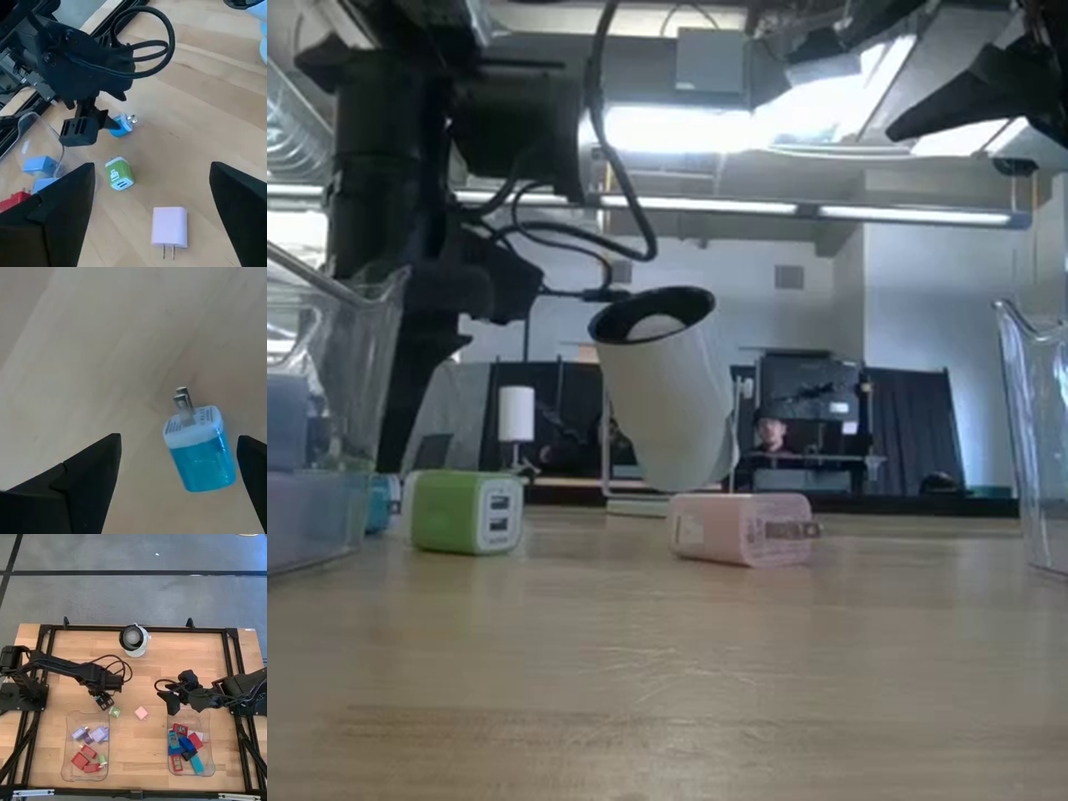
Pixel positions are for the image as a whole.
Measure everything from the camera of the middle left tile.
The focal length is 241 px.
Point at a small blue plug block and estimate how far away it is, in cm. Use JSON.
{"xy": [201, 455], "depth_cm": 11.4}
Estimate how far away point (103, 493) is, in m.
0.084
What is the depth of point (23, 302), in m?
0.130
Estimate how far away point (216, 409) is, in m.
0.125
